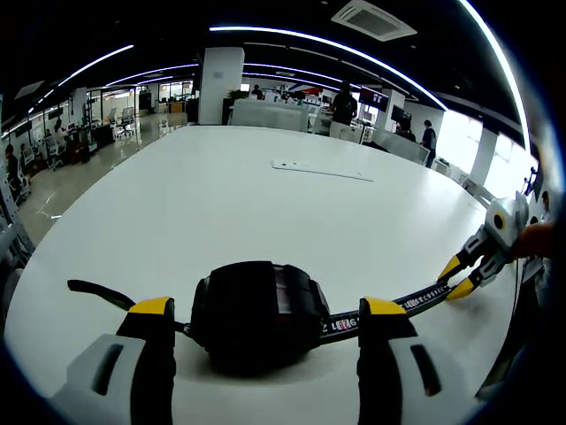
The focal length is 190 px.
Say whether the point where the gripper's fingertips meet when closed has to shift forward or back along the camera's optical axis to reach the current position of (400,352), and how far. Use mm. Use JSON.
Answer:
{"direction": "back", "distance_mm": 70}

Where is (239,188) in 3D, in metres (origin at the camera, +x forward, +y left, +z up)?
(0.335, 0.065, 0.050)

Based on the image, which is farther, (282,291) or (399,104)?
(399,104)

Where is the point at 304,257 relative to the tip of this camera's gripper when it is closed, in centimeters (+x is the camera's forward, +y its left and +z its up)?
(10.2, -3.2, 0.9)

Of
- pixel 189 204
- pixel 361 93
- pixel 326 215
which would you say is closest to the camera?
pixel 189 204

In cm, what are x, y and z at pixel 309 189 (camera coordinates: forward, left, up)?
(37.2, -7.1, 5.4)

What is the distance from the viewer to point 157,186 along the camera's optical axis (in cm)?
30.7

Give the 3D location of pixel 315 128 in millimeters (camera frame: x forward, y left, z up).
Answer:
(2941, -702, 1503)

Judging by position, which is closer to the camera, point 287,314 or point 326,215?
point 287,314

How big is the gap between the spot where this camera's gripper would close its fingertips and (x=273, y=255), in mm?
100

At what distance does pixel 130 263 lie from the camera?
0.164 metres

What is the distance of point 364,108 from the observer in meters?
2.920

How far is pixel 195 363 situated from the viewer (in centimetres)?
10.3

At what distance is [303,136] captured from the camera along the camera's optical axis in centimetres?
84.7

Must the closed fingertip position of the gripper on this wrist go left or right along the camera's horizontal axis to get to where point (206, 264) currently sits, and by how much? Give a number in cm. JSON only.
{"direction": "left", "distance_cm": 7.7}

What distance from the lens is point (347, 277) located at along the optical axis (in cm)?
19.8

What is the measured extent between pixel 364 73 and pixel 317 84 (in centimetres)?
175.5

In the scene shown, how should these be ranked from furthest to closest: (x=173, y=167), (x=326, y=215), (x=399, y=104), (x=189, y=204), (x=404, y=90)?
(x=399, y=104)
(x=404, y=90)
(x=173, y=167)
(x=326, y=215)
(x=189, y=204)

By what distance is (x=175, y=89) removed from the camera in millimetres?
4399

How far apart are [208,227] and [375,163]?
2.353 ft

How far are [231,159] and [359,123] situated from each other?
3381 mm

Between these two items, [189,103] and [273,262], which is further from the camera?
[189,103]

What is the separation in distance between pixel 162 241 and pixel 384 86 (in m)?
7.221

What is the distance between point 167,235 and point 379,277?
27.6cm

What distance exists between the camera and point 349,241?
0.825 ft

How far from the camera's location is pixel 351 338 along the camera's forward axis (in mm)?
136

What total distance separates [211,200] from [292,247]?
15.1cm
